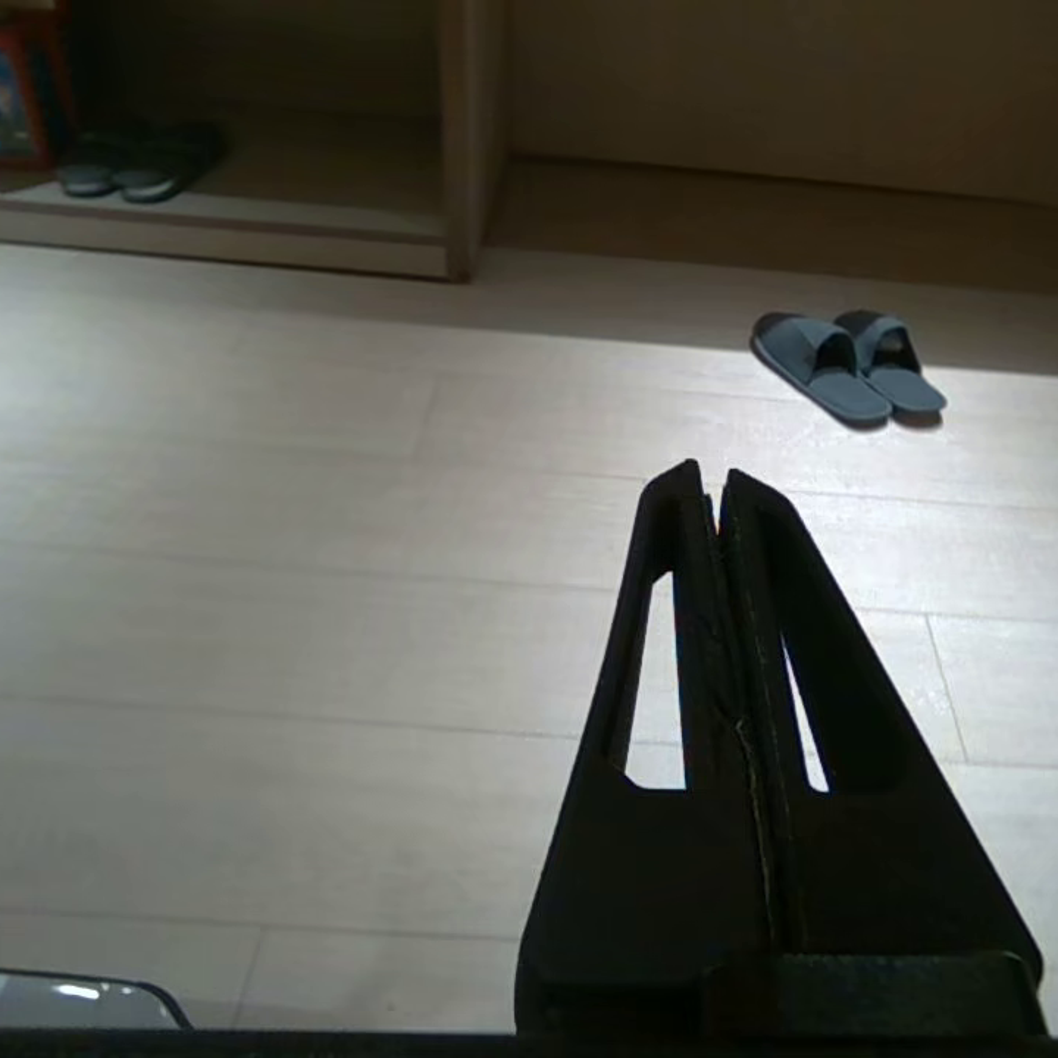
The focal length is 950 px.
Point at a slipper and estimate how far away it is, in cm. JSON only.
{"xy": [803, 347], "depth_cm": 136.0}
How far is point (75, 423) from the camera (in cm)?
115.3
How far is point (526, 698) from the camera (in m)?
0.914
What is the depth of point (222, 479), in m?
1.106
